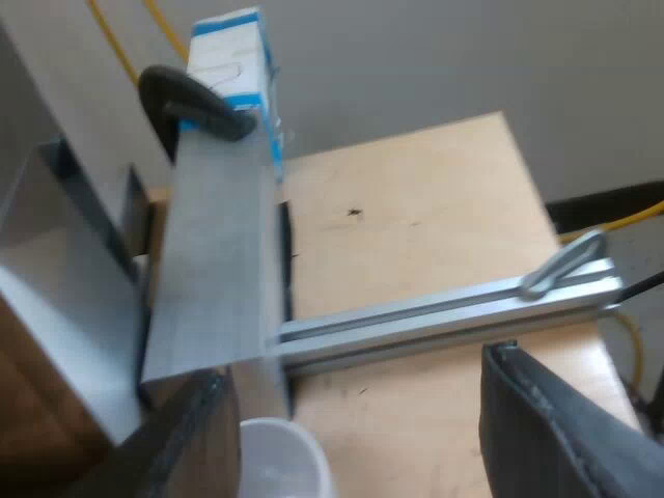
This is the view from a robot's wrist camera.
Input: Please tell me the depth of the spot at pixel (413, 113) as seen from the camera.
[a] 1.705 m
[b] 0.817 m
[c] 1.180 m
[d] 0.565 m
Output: c
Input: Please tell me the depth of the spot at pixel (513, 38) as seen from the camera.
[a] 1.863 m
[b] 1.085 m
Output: b
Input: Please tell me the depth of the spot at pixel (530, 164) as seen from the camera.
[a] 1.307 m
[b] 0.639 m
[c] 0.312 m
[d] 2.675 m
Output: a
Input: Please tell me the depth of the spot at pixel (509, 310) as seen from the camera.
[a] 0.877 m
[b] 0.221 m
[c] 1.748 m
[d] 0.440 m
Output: d
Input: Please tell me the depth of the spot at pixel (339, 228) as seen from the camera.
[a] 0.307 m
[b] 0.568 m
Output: b
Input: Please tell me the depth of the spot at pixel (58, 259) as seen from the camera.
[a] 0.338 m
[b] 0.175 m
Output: a
